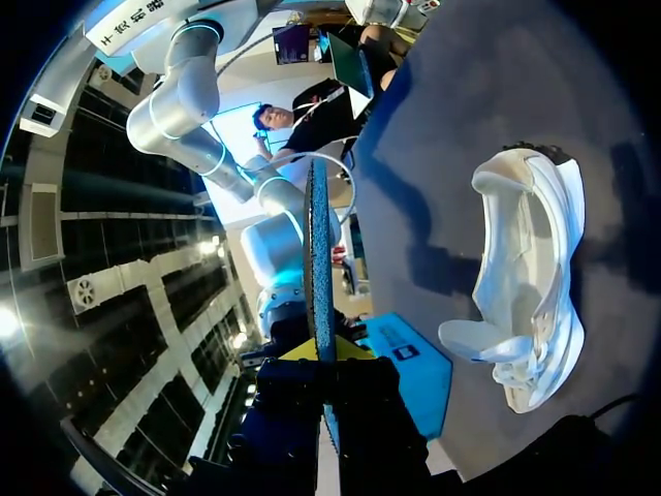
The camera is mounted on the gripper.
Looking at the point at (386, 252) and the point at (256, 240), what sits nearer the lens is the point at (256, 240).
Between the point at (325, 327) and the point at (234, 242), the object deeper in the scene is the point at (234, 242).
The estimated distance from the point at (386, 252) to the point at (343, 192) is 160.0 cm.
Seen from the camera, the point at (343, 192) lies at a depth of 218.8 cm.
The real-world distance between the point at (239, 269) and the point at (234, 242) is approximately 31.5 cm.
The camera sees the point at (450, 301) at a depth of 37.6 cm.
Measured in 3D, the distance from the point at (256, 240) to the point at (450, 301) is 37.5 cm.
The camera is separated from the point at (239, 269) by 234.8 cm.
